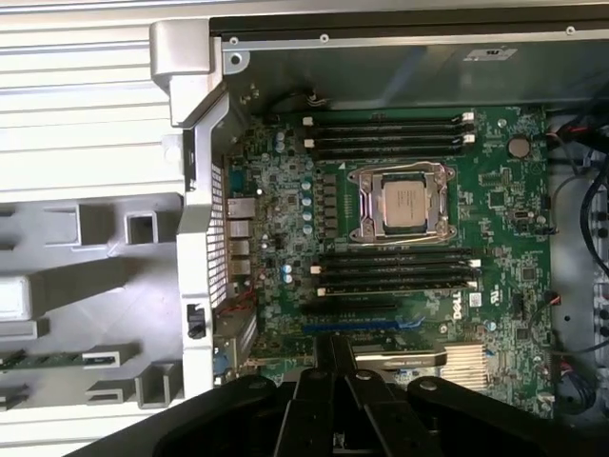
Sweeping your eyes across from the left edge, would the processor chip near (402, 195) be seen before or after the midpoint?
After
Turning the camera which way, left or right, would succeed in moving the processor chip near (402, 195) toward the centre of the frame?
Right
